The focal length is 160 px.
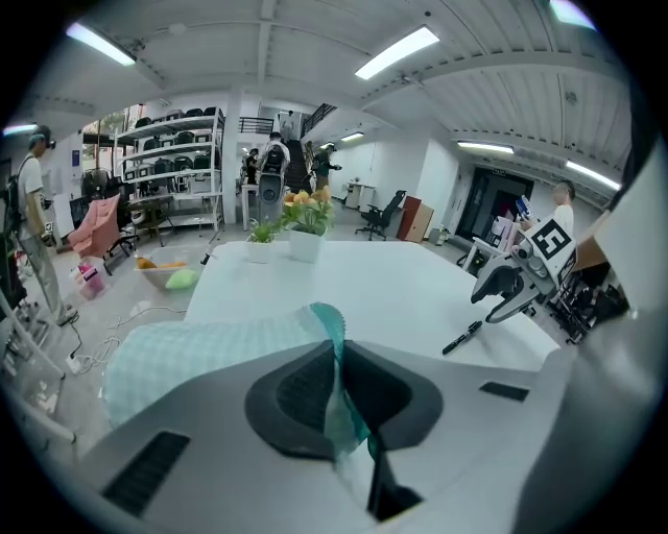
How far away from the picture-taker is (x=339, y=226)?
11.272 feet

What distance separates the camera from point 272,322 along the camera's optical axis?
0.184 m

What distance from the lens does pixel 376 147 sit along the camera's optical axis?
363.5 cm

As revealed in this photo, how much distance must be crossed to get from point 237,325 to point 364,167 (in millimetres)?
5054

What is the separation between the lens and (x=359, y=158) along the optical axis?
4228 mm

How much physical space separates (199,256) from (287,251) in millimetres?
1557

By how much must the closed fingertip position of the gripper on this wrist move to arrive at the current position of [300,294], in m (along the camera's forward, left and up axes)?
(0.131, 0.064, 0.010)

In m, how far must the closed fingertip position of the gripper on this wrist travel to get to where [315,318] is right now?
0.101

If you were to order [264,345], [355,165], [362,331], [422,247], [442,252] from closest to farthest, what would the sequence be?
[264,345]
[362,331]
[422,247]
[442,252]
[355,165]

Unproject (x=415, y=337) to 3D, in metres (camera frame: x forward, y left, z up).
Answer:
(0.199, -0.114, -0.100)

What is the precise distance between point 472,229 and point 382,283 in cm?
618.7

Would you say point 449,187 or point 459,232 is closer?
point 449,187

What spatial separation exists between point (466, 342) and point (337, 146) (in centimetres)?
673.5

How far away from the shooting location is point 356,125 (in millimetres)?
3519

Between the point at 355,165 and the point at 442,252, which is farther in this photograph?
the point at 355,165

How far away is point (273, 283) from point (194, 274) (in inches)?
53.61

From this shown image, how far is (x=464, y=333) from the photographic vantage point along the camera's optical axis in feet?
0.669

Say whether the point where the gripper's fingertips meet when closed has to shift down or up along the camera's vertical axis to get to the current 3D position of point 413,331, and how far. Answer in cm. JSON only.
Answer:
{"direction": "down", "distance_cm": 4.1}

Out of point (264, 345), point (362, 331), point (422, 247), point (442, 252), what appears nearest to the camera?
point (264, 345)

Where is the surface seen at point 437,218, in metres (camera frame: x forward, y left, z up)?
(3.638, -2.687, 1.288)

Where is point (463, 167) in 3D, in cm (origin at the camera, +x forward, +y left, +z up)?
(327.5, -362.0, 283.0)

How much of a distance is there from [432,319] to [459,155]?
502.5cm

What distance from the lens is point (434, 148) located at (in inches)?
101.55

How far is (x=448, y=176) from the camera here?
309.4 cm

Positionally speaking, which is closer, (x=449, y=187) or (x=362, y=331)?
(x=362, y=331)

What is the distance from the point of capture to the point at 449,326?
0.222 m

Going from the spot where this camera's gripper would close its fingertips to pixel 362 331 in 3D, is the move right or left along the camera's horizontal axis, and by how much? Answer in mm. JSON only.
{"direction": "right", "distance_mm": 28}
